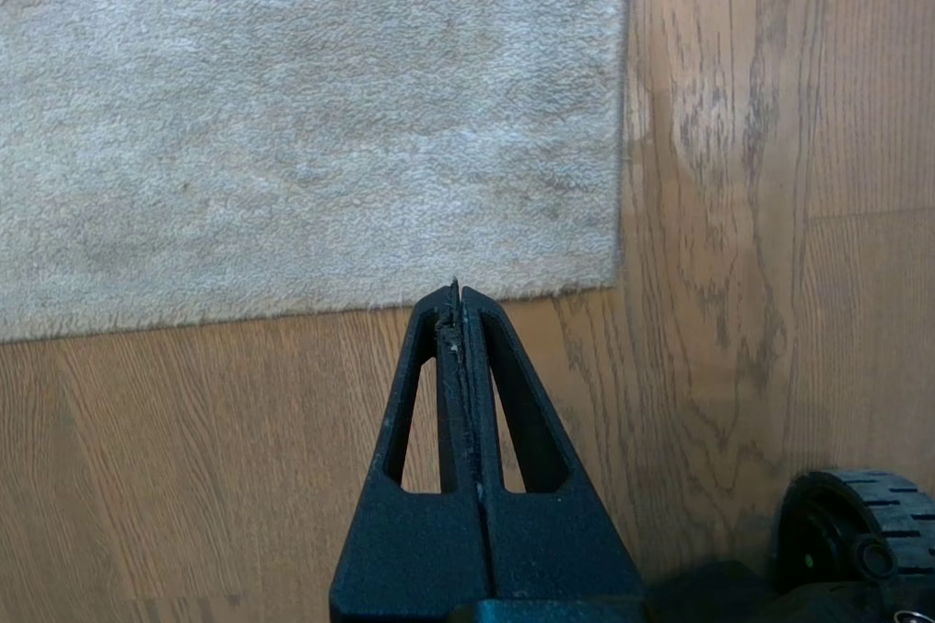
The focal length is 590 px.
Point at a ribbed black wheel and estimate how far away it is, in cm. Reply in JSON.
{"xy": [857, 512], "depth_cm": 45.7}
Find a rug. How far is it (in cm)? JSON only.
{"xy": [111, 164], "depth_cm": 47.4}
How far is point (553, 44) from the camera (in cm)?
43.2
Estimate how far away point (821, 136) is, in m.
0.453
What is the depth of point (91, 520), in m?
0.588
